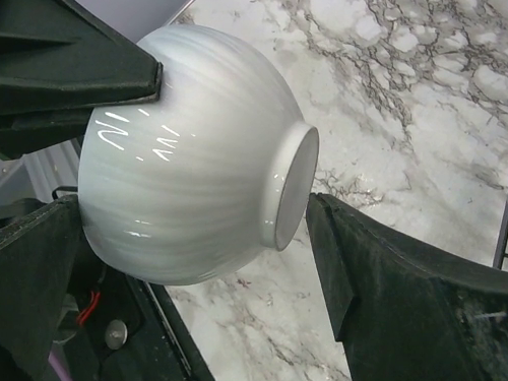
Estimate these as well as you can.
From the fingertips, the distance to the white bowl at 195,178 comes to 0.8 inches.
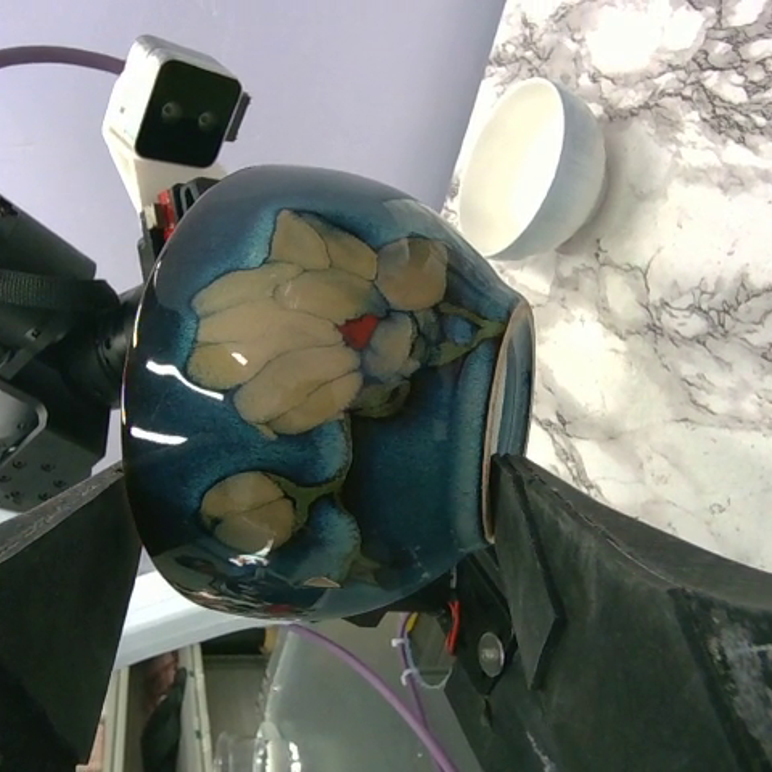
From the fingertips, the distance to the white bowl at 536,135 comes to 14.9 inches.
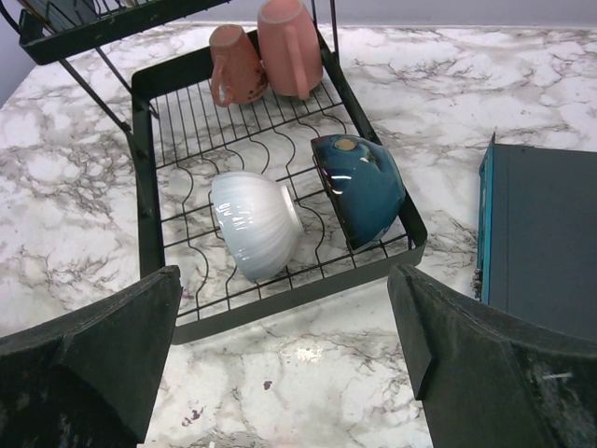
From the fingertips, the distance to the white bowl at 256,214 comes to 7.3 inches.
